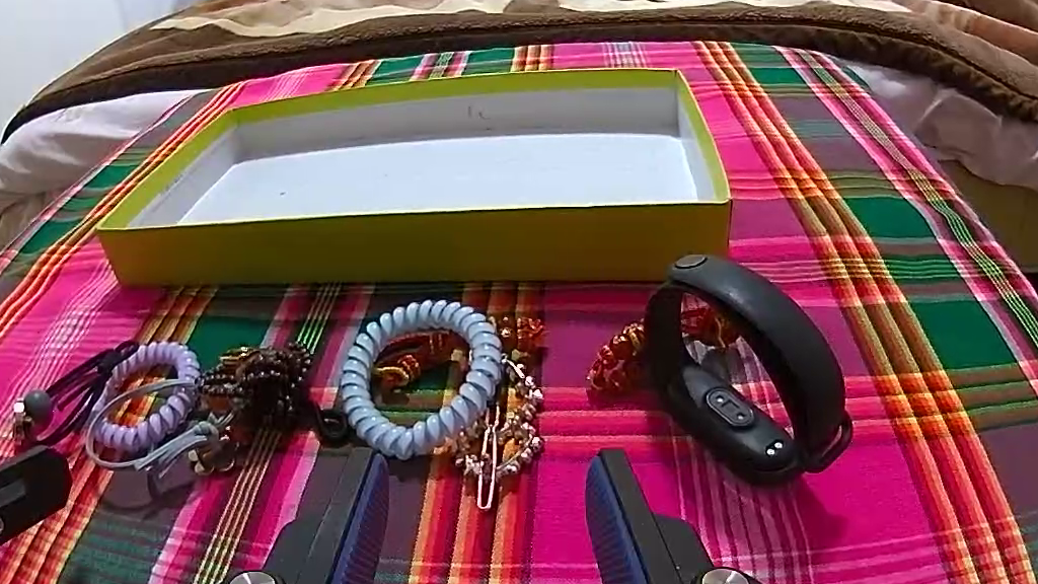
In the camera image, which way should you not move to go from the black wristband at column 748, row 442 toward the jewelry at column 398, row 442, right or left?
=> right
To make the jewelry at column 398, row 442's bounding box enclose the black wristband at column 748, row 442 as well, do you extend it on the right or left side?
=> right
